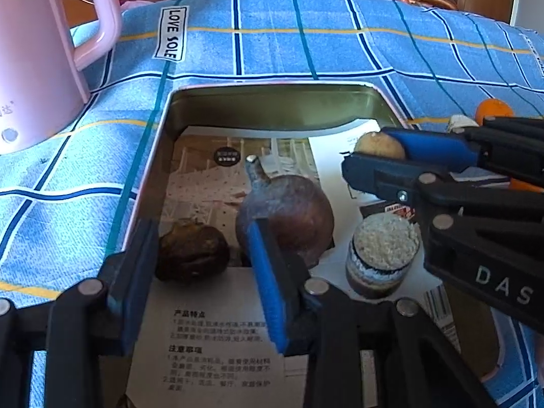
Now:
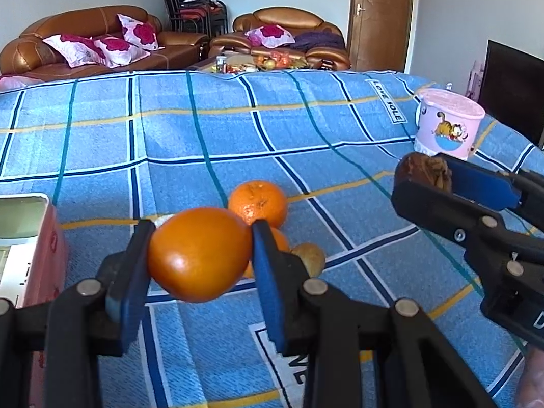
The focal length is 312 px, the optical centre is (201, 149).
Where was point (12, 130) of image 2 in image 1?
[238, 30]
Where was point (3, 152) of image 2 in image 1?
[236, 50]
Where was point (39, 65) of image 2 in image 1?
out of view
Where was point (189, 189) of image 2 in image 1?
[436, 101]
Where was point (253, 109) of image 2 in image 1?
[451, 42]
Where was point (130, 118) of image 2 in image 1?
[359, 32]
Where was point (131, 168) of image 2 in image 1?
[382, 76]
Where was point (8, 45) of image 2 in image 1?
out of view
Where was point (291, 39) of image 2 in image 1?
out of view
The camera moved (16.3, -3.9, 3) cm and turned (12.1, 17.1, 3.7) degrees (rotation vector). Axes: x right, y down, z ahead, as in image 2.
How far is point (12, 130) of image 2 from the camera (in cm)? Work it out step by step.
Same point in image 1: (238, 30)
Lens distortion: too large to triangulate
Depth by eye ≈ 33.5 cm
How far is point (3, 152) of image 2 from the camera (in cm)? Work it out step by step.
Same point in image 1: (236, 50)
Lens distortion: too large to triangulate
Depth by eye ≈ 31.0 cm
